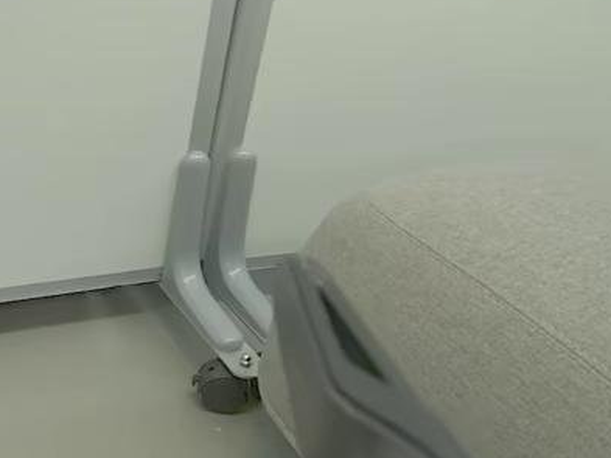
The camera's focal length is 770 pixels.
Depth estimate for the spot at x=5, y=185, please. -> 29.9 in
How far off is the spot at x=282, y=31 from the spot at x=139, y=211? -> 10.2 in
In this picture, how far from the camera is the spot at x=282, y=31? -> 34.7 in
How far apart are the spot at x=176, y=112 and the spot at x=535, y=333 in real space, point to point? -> 18.6 in
